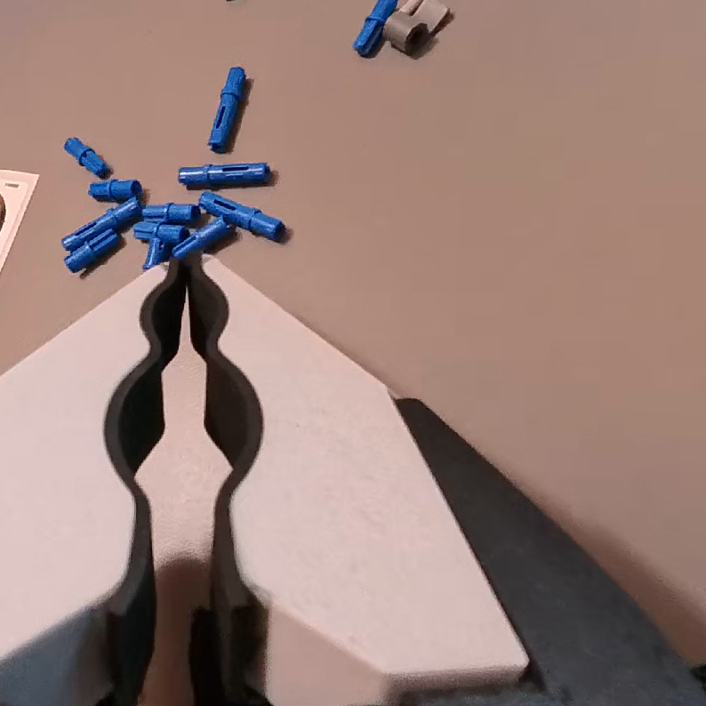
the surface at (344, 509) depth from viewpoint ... 8.2 centimeters
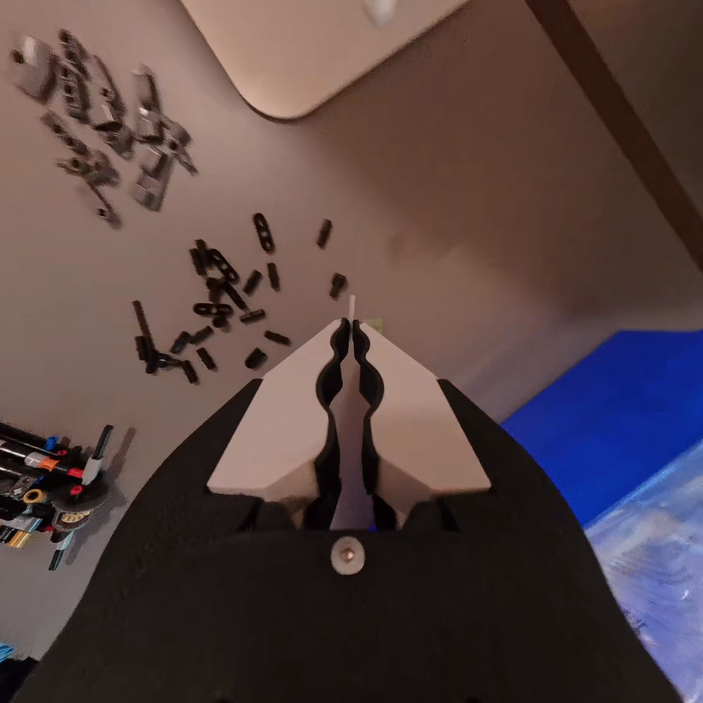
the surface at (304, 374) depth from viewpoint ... 9.6 centimeters
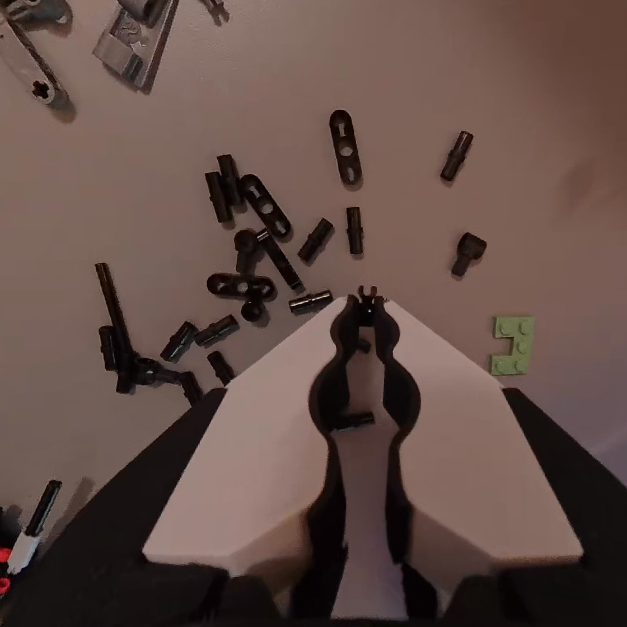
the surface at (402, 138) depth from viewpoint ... 15.8 centimeters
